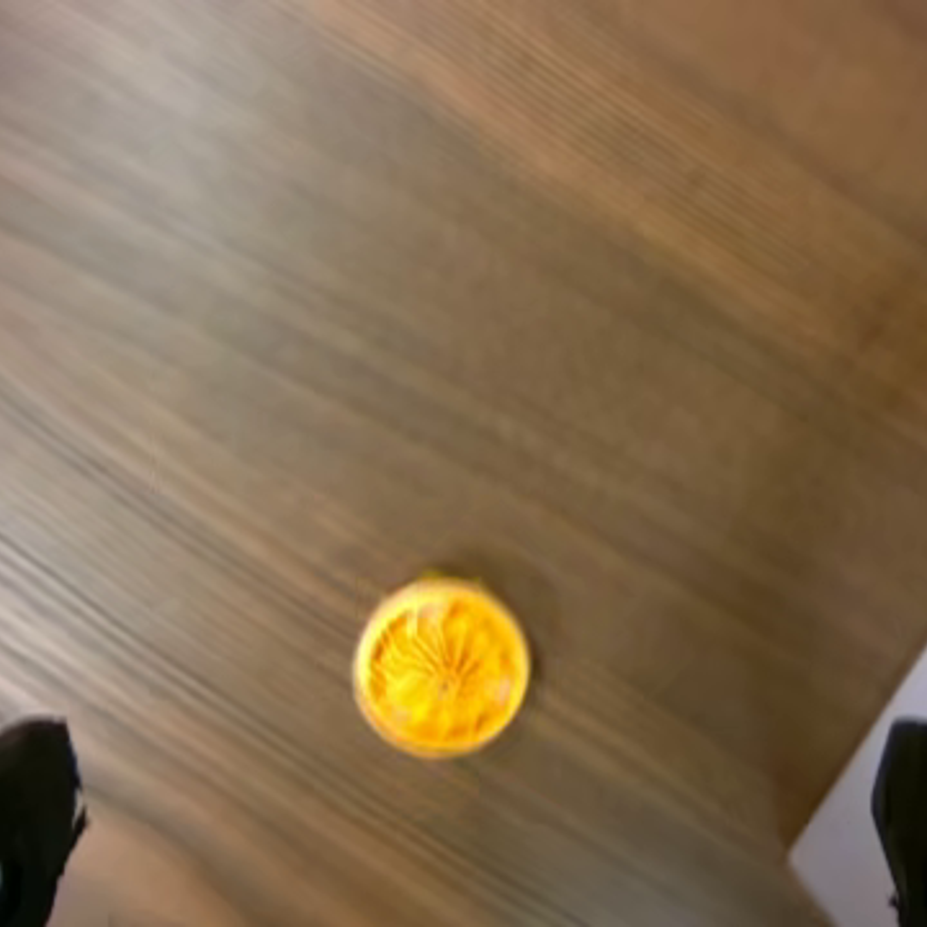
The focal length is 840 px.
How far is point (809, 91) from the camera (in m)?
0.258
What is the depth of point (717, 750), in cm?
27.8
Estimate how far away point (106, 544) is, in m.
0.259
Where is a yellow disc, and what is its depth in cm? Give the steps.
Pixel: (441, 660)
Opposite edges: (377, 730), (501, 606)
Apparent span = sqrt((501 - 377)^2 + (730 - 606)^2) = 175 px
Real span: about 5.2 cm
Depth = focal length * real span / apparent span = 840 * 5.2 / 175 = 25.0 cm
